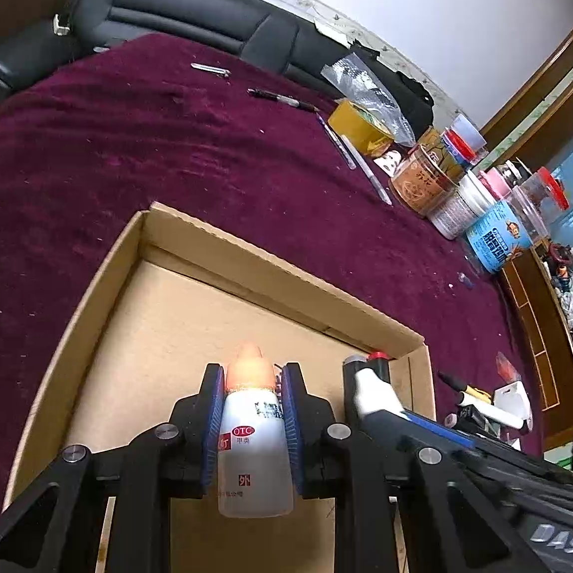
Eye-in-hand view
From the image, the width of the orange cap at pixel (250, 371) is estimated at 17 millimeters.
Of the orange cap at pixel (250, 371) and the cardboard box at pixel (277, 278), the one farther from the camera is the cardboard box.
